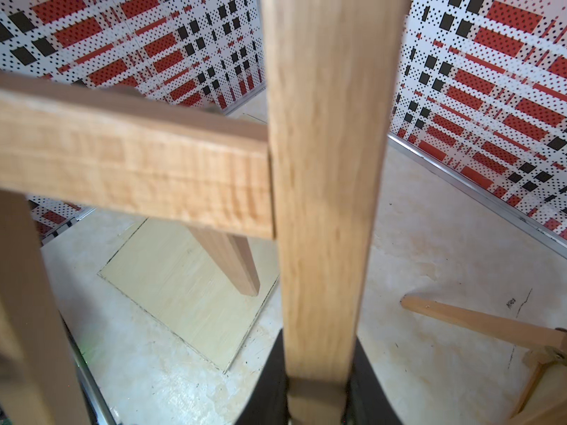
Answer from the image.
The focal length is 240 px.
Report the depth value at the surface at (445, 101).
I'd say 46.4 centimetres.
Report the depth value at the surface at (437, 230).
I'd say 45.7 centimetres.
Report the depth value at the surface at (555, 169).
I'd say 39.0 centimetres.
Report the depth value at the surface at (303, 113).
I'd say 4.2 centimetres.
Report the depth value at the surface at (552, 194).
I'd say 42.0 centimetres.
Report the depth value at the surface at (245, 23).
I'd say 62.9 centimetres.
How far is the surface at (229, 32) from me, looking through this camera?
61.6 centimetres from the camera.
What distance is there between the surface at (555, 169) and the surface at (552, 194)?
Roughly 6.0 centimetres in a straight line.
